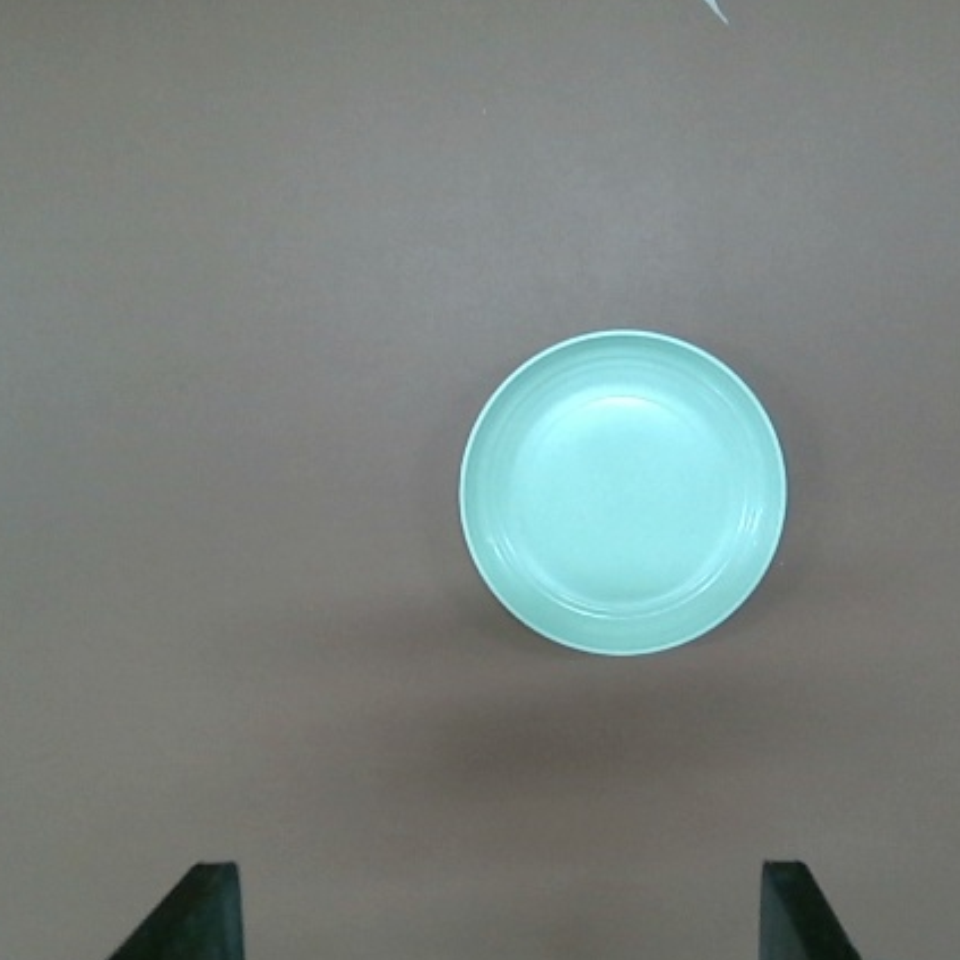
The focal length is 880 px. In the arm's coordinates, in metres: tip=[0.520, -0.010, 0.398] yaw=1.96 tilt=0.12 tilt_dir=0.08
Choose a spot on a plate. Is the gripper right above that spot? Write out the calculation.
Plate: pixel (625, 491)
Going straight down, the gripper lands at: (565, 520)
Offset right in the picture ≈ 0.038 m
Offset up in the picture ≈ 0.018 m
Picture right, in the arm's axes = (cos(yaw), sin(yaw)) = (cos(1.96), sin(1.96)) = (-0.379, 0.925)
Picture up, in the arm's axes = (-sin(yaw), cos(yaw)) = (-0.925, -0.379)
Move = offset right · picture right + offset up · picture up = 0.038 · (-0.379, 0.925) + 0.018 · (-0.925, -0.379) = (-0.031, 0.028) m
Goal = tip + move = (0.520, -0.010) + (-0.031, 0.028) = (0.489, 0.018) m
Length of the move = √((-0.031)² + 0.028²) = 0.042 m
Lined up (within 0.02 m)? 0.042 ≥ 0.02, so no
